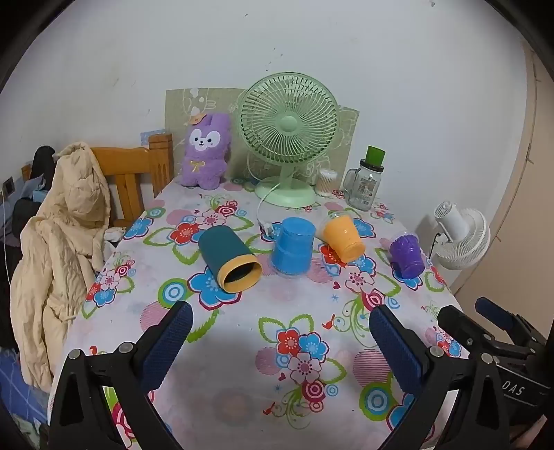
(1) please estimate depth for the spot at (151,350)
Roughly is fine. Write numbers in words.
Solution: Seven centimetres.
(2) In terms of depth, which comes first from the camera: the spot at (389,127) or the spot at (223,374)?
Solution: The spot at (223,374).
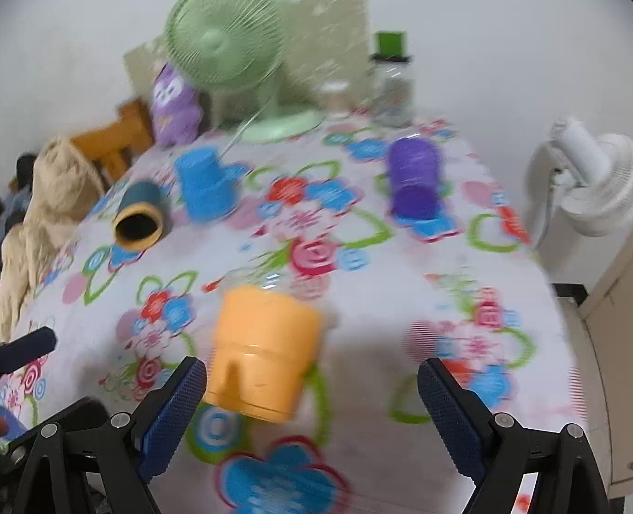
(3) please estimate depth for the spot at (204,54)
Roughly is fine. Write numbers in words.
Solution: Thirty-four centimetres.
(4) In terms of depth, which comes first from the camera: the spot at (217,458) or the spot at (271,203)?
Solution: The spot at (217,458).
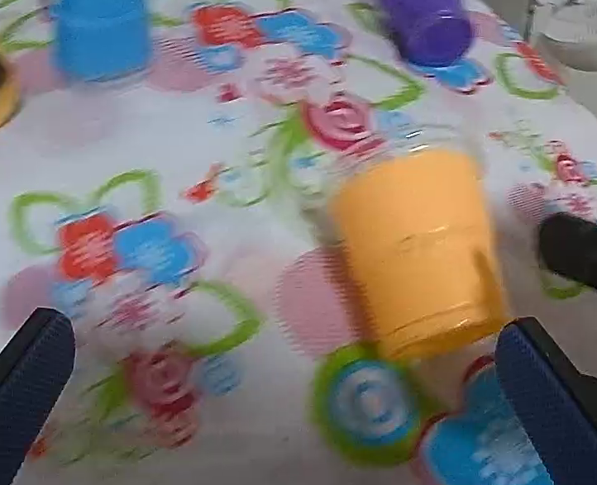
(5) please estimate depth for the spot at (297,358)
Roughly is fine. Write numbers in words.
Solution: Twenty-one centimetres.
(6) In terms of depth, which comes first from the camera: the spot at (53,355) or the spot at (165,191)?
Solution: The spot at (53,355).
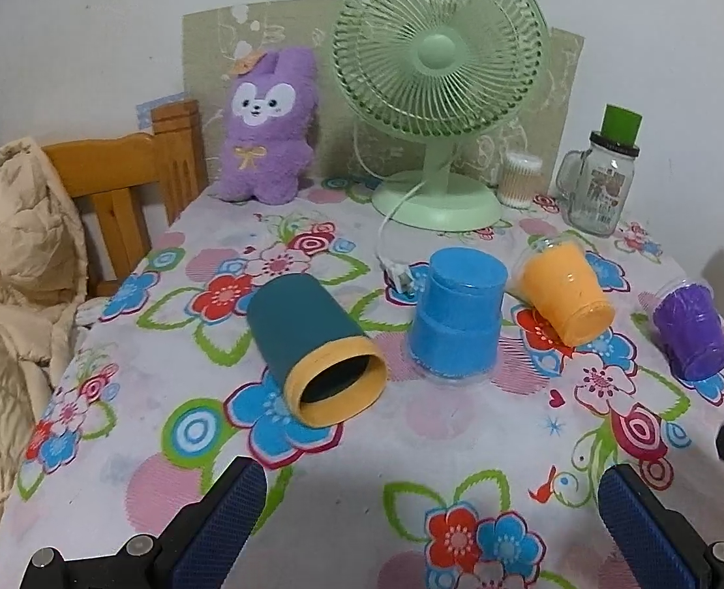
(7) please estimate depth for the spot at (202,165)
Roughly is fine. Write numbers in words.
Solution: Fifty-nine centimetres.
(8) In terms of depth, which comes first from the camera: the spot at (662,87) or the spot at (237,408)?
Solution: The spot at (237,408).
